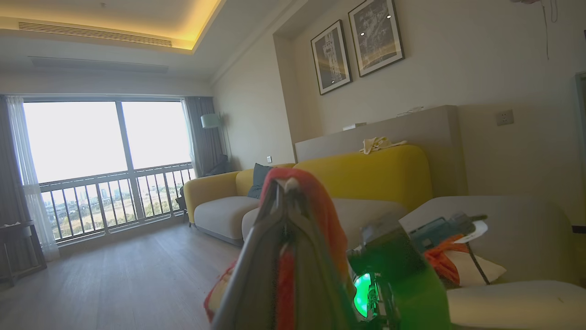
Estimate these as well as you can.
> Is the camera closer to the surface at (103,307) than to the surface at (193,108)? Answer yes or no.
Yes.
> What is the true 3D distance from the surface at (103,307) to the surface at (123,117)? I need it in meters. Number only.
2.56
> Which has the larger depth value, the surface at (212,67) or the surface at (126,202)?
surface at (212,67)
